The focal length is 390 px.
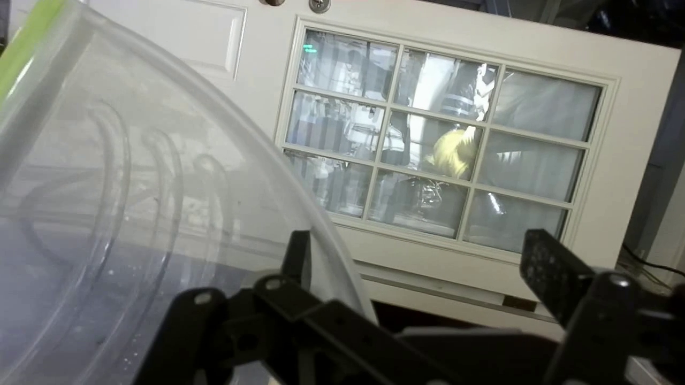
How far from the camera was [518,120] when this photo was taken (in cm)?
121.4

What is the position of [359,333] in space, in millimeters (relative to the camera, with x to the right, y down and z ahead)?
(3, 31, 87)

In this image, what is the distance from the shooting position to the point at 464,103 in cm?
122.5

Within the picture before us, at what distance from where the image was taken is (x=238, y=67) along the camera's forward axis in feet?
4.018

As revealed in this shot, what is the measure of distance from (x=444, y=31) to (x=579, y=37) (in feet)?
1.258

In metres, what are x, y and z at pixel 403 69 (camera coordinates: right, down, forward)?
(0.179, -0.390, 1.219)

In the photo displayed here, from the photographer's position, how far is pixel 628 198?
47.00 inches

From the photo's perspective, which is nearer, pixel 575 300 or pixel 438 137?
pixel 575 300

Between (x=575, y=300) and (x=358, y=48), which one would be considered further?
(x=358, y=48)

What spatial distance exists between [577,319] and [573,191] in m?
1.315

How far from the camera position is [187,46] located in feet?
4.049

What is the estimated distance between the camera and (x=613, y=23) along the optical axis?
1.713 meters

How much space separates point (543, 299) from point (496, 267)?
1258 millimetres

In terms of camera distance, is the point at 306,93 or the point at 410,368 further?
the point at 306,93

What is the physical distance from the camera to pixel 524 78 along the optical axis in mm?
1186

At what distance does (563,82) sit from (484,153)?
0.998 feet

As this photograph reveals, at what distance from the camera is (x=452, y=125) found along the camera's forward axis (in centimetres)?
122.9

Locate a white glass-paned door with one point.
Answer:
[343, 134]
